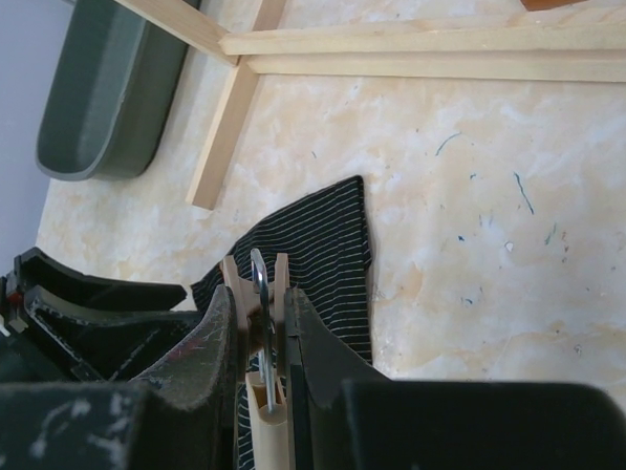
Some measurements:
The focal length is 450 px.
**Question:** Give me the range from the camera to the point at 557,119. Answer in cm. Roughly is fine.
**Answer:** 23 centimetres

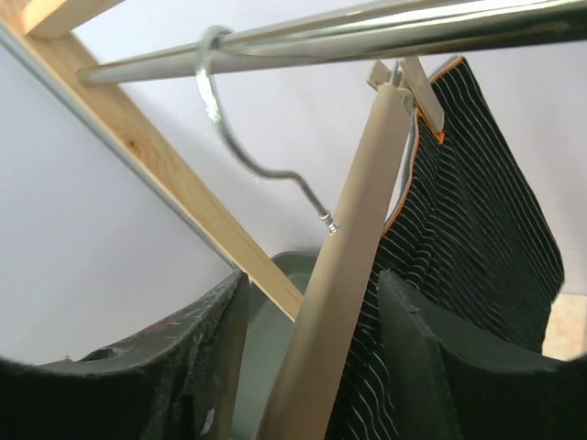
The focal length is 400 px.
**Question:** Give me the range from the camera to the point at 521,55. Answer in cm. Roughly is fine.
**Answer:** 34 centimetres

